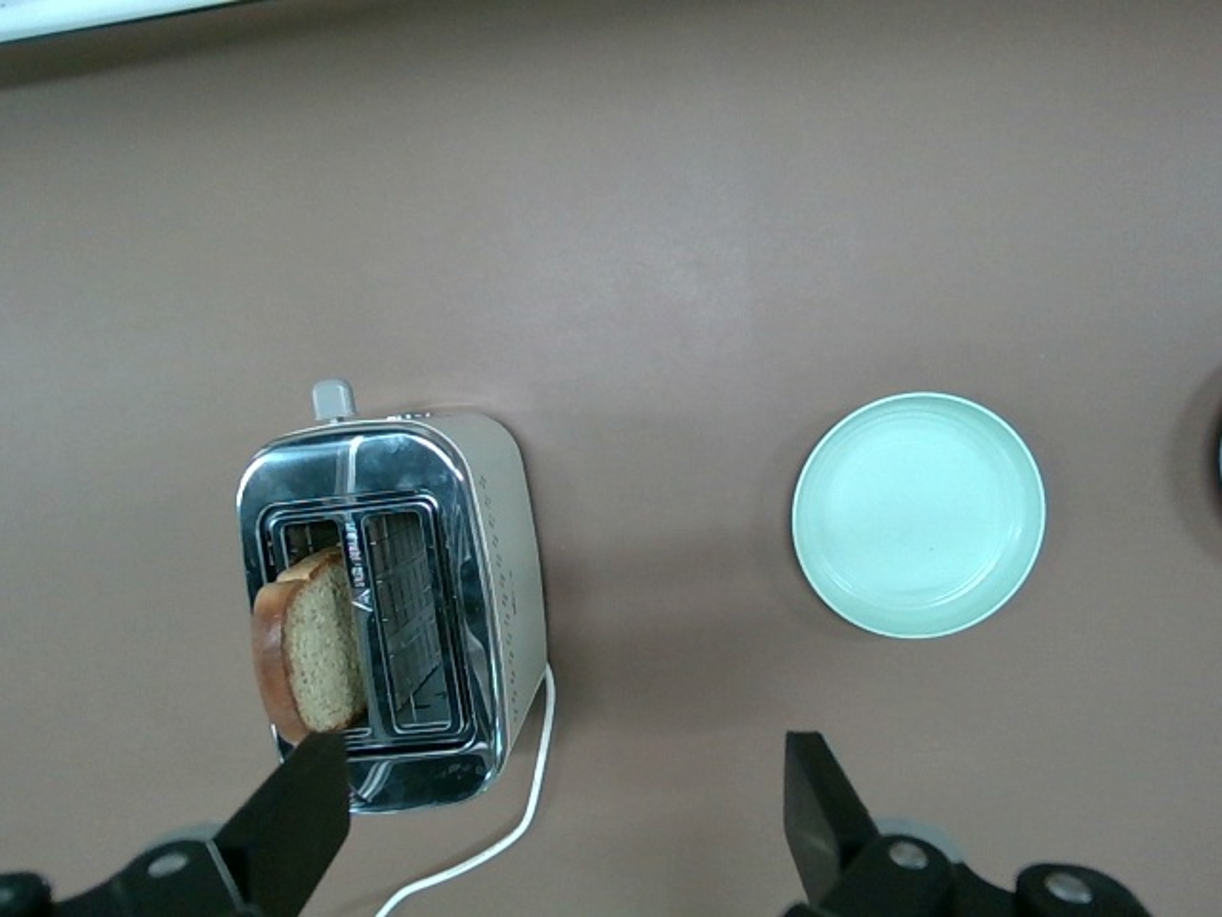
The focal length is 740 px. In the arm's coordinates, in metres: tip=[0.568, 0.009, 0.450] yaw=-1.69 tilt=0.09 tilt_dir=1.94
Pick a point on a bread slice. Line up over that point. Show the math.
Bread slice: at (302, 625)
Going straight down, the gripper lands at: (648, 470)
Offset right in the picture ≈ -0.193 m
Offset up in the picture ≈ -0.061 m
Picture right, in the arm's axes = (cos(yaw), sin(yaw)) = (cos(-1.69), sin(-1.69)) = (-0.119, -0.993)
Picture up, in the arm's axes = (-sin(yaw), cos(yaw)) = (0.993, -0.119)
Move = offset right × picture right + offset up × picture up = -0.193 × (-0.119, -0.993) + (-0.061) × (0.993, -0.119) = (-0.038, 0.199) m
New position = tip + move = (0.568, 0.009) + (-0.038, 0.199) = (0.530, 0.208) m
Length of the move = √((-0.038)² + 0.199²) = 0.203 m
Lined up to begin with (within 0.02 m)? 0.203 ≥ 0.02, so no
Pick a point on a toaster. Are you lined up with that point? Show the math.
Toaster: at (422, 501)
Going straight down, the gripper lands at: (648, 470)
Offset right in the picture ≈ -0.128 m
Offset up in the picture ≈ 0.007 m, after correcting for the viewing angle (in raw pixels, the point is below the landing spot)
Picture right, in the arm's axes = (cos(yaw), sin(yaw)) = (cos(-1.69), sin(-1.69)) = (-0.119, -0.993)
Picture up, in the arm's axes = (-sin(yaw), cos(yaw)) = (0.993, -0.119)
Move = offset right × picture right + offset up × picture up = -0.128 × (-0.119, -0.993) + 0.007 × (0.993, -0.119) = (0.022, 0.126) m
New position = tip + move = (0.568, 0.009) + (0.022, 0.126) = (0.590, 0.135) m
Length of the move = √(0.022² + 0.126²) = 0.128 m
Lined up (within 0.02 m)? 0.128 ≥ 0.02, so no
